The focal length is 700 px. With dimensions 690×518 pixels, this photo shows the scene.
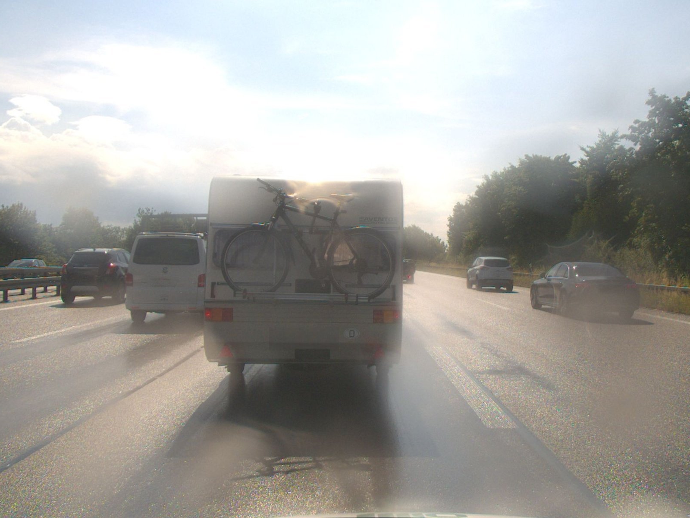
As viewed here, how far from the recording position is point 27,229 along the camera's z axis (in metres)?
77.7

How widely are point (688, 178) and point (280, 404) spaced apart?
26.0 m

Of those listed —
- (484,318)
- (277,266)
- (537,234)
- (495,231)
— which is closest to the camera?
(277,266)

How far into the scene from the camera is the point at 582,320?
58.2ft

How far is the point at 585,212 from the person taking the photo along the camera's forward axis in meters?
43.9

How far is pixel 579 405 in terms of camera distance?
24.0 feet

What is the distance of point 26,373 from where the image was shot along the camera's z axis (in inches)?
363

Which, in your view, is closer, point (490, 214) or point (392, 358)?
point (392, 358)

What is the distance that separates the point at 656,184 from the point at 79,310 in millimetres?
23574

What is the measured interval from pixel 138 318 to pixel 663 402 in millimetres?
11342

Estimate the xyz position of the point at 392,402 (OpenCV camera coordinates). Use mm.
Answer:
(503, 1460, 7417)

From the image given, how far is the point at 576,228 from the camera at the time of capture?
43.2 meters

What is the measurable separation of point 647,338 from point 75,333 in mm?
11392

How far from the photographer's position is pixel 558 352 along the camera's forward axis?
1151 centimetres

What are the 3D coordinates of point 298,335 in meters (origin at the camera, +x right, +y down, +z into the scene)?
(-0.49, 0.77, 7.38)

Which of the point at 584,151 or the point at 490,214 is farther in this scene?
the point at 490,214

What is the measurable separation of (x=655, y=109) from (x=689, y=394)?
26.6m

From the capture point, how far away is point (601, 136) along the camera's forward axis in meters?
47.4

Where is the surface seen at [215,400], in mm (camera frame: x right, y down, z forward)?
(-1338, 1399, 7296)

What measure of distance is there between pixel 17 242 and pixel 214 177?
74759mm

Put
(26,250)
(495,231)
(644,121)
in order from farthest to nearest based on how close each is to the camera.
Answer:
(26,250) > (495,231) > (644,121)

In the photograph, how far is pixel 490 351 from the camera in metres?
11.7

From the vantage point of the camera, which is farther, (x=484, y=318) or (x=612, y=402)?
(x=484, y=318)
